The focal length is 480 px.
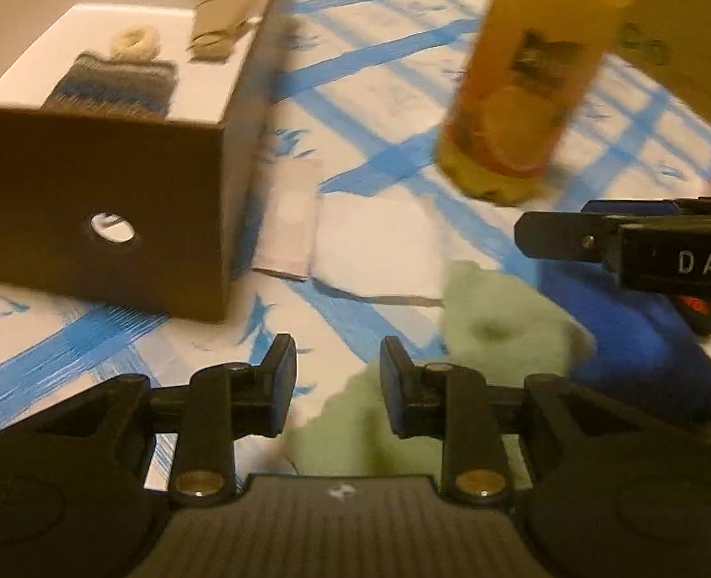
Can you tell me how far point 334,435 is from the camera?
0.211 metres

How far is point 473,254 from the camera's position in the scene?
0.295 metres

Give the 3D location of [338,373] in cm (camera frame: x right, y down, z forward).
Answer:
(-0.8, 4.1, 23.2)

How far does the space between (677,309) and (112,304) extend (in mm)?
359

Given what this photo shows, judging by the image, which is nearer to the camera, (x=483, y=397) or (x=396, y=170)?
(x=483, y=397)

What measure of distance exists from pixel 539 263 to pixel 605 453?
253 mm

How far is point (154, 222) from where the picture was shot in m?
0.169

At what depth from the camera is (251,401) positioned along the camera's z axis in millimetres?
102

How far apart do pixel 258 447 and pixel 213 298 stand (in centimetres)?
7.1

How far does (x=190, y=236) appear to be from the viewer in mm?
177

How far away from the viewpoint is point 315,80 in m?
0.372

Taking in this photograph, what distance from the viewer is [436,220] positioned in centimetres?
30.6

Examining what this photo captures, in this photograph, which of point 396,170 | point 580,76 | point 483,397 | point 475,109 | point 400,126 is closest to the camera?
point 483,397

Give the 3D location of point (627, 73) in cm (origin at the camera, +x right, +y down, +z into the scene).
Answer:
(38.7, -28.8, 54.6)

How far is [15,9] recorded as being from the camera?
0.280 m

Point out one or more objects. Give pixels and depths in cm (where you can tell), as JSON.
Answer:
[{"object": "pale green fluffy cloth", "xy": [496, 317], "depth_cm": 25.1}, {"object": "blue striped knit", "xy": [116, 85], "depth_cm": 28.3}, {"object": "blue cloth", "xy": [644, 362]}, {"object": "cream scrunchie", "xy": [136, 43], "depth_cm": 34.6}, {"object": "brown box", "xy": [33, 181], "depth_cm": 15.0}, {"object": "tan cloth", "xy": [219, 20], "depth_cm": 36.2}]

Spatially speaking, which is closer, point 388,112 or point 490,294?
point 490,294

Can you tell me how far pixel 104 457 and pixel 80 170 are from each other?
12.2 centimetres
